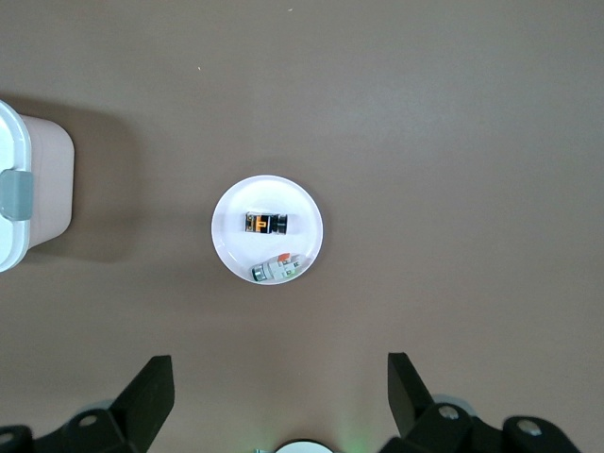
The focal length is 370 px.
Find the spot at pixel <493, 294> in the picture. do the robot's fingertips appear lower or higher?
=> lower
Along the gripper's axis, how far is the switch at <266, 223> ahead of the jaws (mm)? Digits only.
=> 429
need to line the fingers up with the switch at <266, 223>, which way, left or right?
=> left
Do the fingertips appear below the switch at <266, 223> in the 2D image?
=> yes
